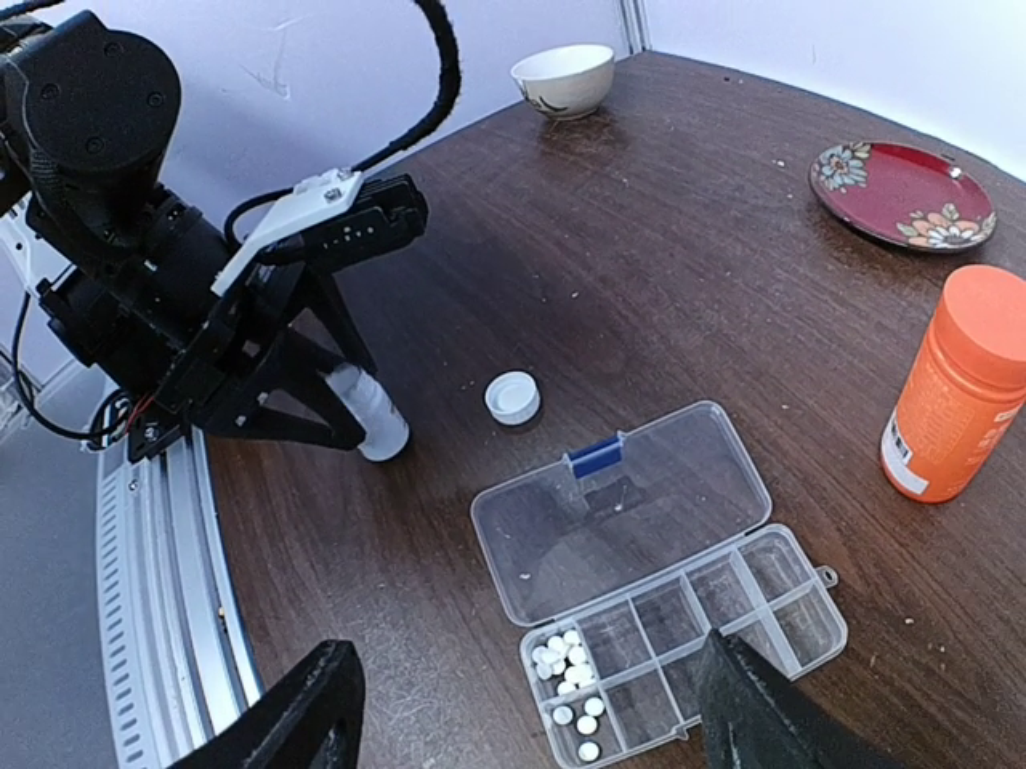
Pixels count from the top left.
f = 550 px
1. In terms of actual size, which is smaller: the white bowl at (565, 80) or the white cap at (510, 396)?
white cap
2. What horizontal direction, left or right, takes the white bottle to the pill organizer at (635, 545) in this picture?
right
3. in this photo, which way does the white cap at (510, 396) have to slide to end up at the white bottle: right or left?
left
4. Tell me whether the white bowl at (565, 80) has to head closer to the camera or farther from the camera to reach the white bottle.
closer
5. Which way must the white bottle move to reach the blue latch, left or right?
right
